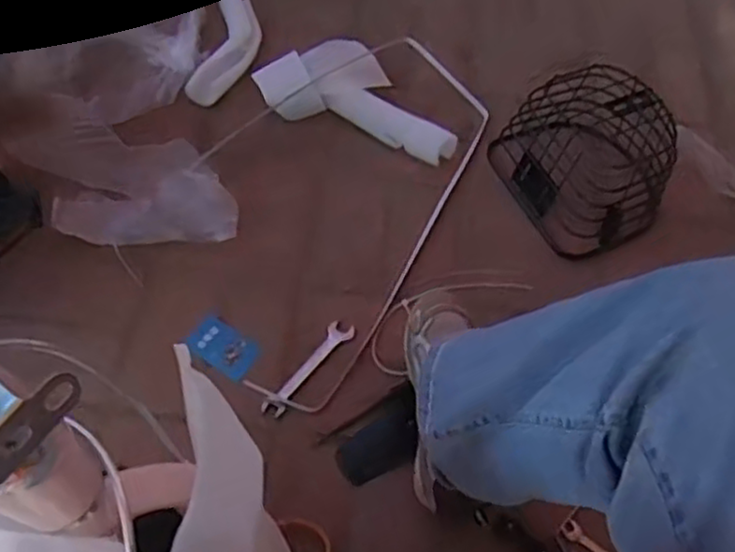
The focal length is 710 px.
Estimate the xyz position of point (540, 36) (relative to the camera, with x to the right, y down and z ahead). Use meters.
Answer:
(0.306, -0.423, 1.257)

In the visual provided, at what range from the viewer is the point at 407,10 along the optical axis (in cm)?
129.9

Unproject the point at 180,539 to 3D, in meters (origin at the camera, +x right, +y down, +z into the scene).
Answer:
(-0.108, 0.151, 0.409)

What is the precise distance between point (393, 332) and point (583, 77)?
0.456 metres

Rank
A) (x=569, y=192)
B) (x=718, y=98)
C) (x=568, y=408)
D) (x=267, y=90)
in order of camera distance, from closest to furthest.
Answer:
1. (x=568, y=408)
2. (x=569, y=192)
3. (x=267, y=90)
4. (x=718, y=98)

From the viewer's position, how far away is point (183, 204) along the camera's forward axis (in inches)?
35.83

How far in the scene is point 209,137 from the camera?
102.4cm

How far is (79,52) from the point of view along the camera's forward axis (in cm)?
105.7

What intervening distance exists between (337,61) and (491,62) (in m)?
0.287

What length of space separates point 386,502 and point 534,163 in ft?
1.669

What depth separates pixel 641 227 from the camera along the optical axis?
102.2 centimetres

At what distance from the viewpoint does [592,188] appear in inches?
36.64

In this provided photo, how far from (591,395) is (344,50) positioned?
2.682 ft

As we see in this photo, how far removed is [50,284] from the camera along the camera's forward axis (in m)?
0.869

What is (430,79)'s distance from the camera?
3.656ft

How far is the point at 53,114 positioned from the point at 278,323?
45.5 cm

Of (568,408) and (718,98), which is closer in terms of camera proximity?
(568,408)

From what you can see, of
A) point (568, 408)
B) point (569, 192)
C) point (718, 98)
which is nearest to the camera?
point (568, 408)

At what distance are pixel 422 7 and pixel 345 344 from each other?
0.714 m

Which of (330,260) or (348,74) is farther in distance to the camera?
(348,74)

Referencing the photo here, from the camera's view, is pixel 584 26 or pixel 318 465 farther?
pixel 584 26

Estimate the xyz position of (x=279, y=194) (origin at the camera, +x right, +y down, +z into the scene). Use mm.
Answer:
(-124, -115, 999)

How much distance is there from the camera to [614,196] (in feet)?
3.099
